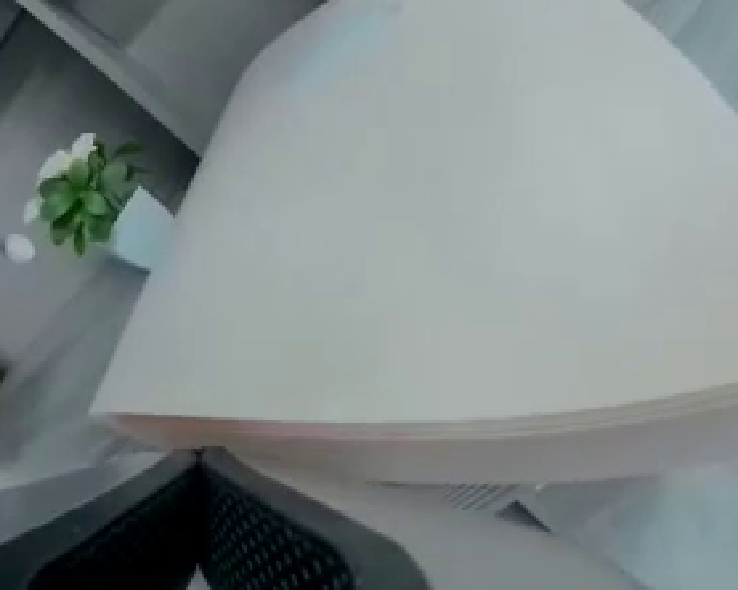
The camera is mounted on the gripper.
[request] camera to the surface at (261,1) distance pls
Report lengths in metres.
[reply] 0.370 metres.
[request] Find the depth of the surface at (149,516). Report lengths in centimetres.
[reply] The surface at (149,516) sits about 8.0 centimetres away.
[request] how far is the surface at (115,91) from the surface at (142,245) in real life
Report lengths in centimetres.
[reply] Approximately 20.0 centimetres.
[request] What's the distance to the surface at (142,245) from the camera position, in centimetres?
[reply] Roughly 32.1 centimetres from the viewpoint.
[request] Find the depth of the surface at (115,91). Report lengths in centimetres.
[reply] 34.9 centimetres from the camera.
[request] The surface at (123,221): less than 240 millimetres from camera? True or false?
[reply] false
